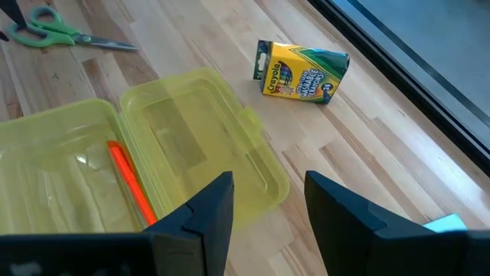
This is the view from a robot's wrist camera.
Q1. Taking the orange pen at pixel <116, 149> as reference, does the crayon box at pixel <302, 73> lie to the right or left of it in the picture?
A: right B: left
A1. A

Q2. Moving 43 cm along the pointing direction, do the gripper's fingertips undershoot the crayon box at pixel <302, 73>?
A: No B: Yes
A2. A

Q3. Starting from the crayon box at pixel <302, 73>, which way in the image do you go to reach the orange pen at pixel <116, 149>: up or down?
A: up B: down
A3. B

